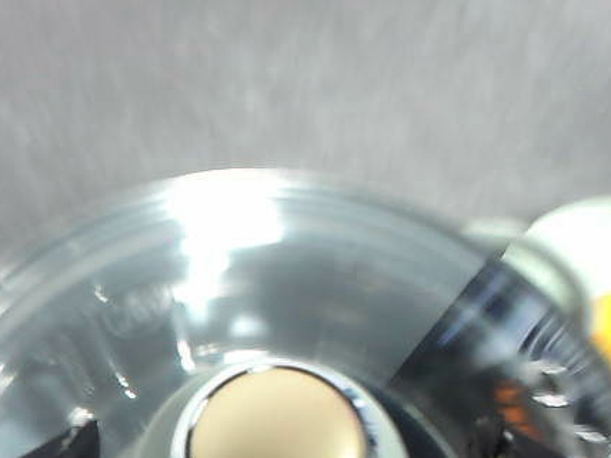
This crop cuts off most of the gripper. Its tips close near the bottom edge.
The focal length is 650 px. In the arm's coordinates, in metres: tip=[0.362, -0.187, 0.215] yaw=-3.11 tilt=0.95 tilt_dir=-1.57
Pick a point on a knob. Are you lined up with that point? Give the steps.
Knob: at (277, 457)
Going straight down, the gripper lands at: (285, 456)
Error right in the picture ~ -0.002 m
Error up in the picture ~ 0.000 m
Picture right, in the arm's axes = (cos(yaw), sin(yaw)) = (cos(-3.11), sin(-3.11)) = (-1.000, -0.032)
Picture up, in the arm's axes = (-sin(yaw), cos(yaw)) = (0.032, -1.000)
Move = error right * picture right + error up * picture up = -0.002 * (-1.000, -0.032) + 0.000 * (0.032, -1.000) = (0.002, 0.000) m
New position = tip + move = (0.362, -0.187) + (0.002, 0.000) = (0.364, -0.187) m
Length of the move = sqrt(0.002**2 + 0.000**2) = 0.002 m
Lined up (within 0.02 m)? 0.002 < 0.02, so yes
